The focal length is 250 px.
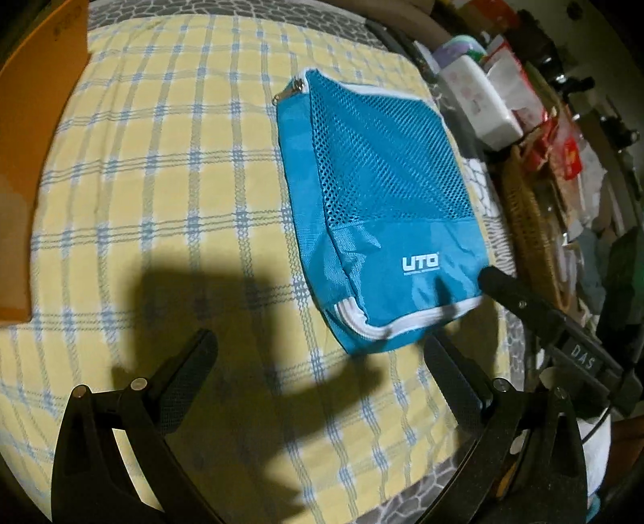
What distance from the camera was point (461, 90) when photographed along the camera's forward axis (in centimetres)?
30.5

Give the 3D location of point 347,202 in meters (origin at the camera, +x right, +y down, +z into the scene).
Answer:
(0.019, -0.039, 0.165)

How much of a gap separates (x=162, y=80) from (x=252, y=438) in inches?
10.22

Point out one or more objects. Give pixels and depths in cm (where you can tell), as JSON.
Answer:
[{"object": "yellow checked cloth", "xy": [161, 181], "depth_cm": 12.1}, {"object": "blue mesh pouch", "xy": [374, 210]}]

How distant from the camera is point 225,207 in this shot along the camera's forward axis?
13.7 cm

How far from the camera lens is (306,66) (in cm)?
19.6

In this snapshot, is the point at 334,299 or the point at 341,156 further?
the point at 341,156

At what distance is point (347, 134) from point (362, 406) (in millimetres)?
198

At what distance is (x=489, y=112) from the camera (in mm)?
278

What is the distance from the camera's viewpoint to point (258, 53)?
17.3cm

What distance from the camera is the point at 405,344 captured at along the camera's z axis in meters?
0.164

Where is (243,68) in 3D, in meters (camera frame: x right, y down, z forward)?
(-0.067, -0.168, 0.163)

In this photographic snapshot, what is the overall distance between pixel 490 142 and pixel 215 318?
47.4cm

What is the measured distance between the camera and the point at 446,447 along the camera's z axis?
0.169 meters

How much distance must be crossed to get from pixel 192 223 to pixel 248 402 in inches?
4.12

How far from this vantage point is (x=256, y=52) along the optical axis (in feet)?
0.567

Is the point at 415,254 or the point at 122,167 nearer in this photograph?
the point at 122,167
